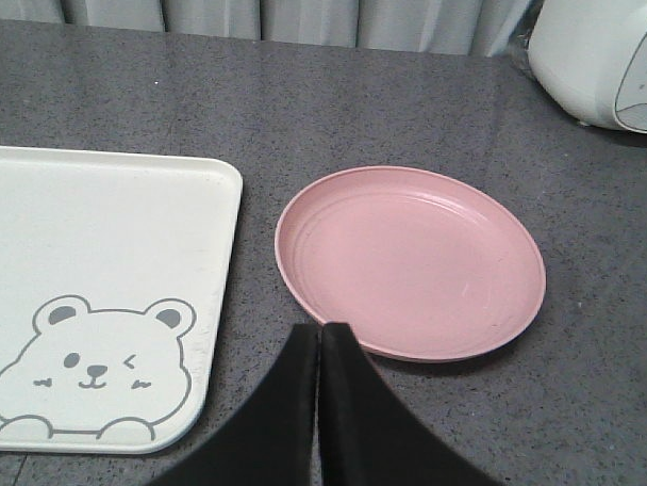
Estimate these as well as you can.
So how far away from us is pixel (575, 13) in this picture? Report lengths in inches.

Roughly 21.7 inches from the viewpoint.

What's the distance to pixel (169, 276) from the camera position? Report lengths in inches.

Looks like 15.3 inches.

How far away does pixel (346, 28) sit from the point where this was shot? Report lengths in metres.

The camera is 0.703 metres from pixel (346, 28).

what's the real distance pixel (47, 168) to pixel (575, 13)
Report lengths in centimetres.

Somewhere around 54.0 centimetres.

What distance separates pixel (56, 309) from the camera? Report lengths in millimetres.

Around 360 millimetres.

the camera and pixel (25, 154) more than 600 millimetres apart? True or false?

false

